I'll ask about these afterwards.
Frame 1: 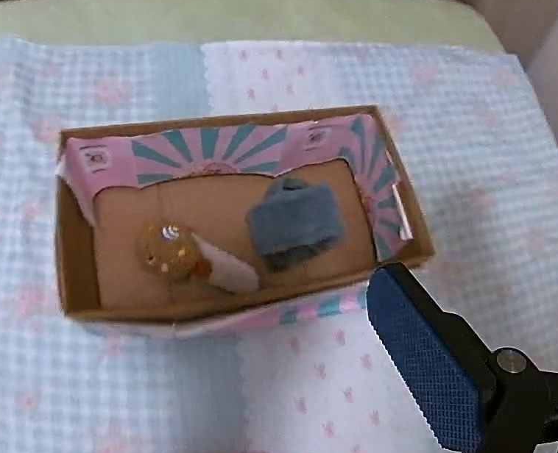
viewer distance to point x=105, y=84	48.6 cm
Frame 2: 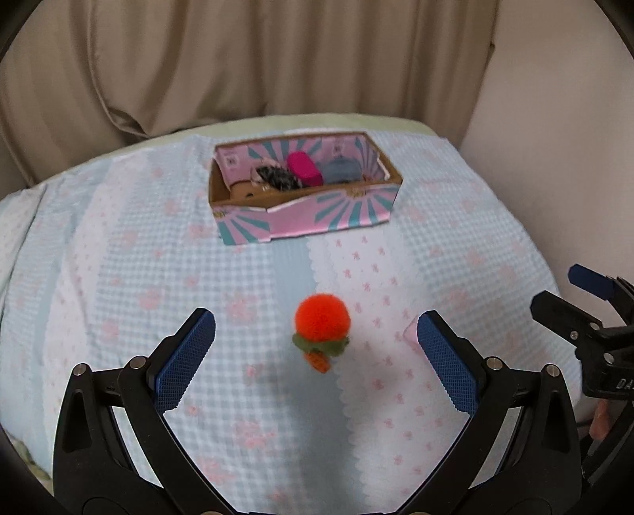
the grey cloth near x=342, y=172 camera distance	43.1 cm
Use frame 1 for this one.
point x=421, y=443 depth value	40.2 cm
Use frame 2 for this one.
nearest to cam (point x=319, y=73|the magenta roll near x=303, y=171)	The magenta roll near x=303, y=171
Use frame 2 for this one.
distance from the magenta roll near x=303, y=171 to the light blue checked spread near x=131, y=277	36.2 cm
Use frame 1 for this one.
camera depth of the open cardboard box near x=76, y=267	34.4 cm
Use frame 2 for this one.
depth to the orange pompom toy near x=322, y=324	28.6 cm
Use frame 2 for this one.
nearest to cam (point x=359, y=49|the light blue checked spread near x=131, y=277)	The light blue checked spread near x=131, y=277
